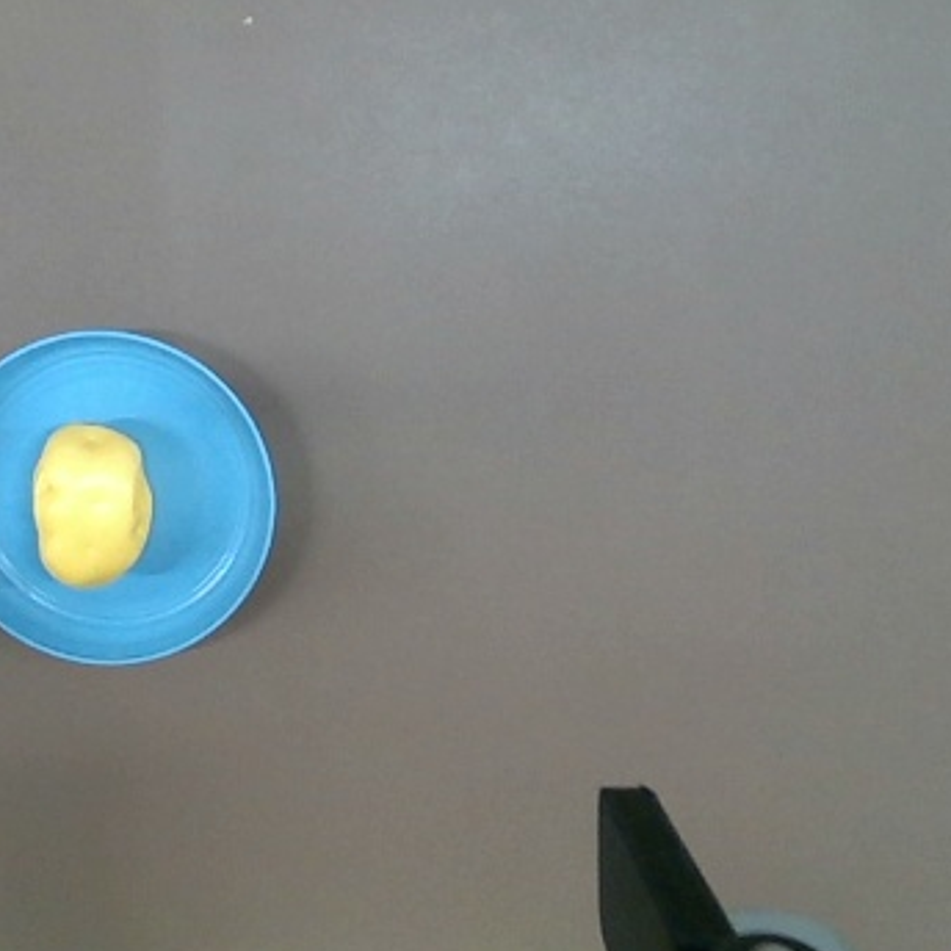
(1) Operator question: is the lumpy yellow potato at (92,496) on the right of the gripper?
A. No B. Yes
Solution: A.
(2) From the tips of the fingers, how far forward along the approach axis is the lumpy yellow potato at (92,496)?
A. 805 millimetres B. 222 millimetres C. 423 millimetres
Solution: C.
